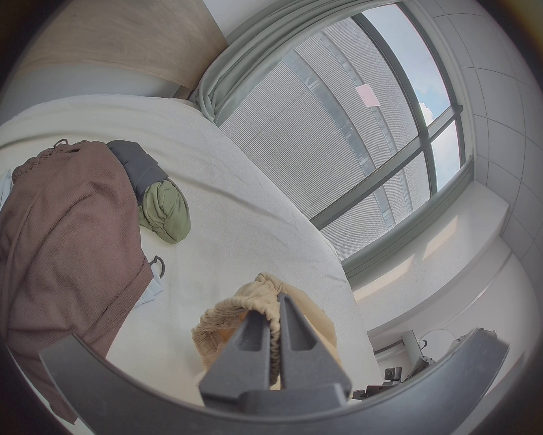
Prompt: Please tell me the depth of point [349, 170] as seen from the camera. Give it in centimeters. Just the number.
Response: 128.8

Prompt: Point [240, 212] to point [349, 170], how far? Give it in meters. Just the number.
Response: 1.250

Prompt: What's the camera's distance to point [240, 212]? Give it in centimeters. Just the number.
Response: 50.5

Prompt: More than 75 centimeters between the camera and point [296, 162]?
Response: Yep

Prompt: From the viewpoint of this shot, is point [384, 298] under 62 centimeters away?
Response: Nope

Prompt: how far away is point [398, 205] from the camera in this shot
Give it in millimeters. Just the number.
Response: 1398

